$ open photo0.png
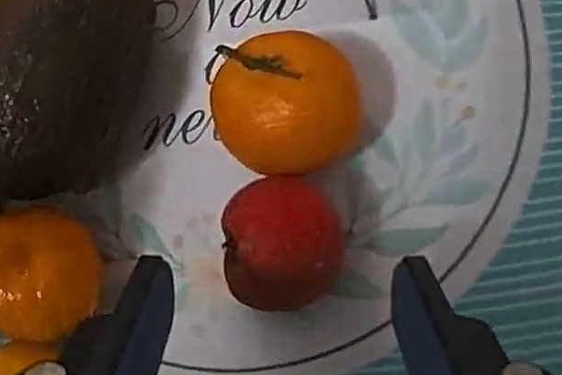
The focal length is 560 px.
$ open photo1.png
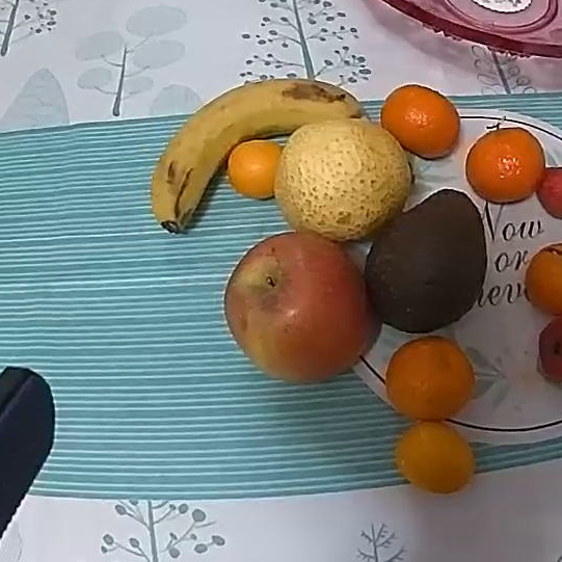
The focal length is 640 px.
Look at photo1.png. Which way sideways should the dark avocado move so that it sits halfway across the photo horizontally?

left

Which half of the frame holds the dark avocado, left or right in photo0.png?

left

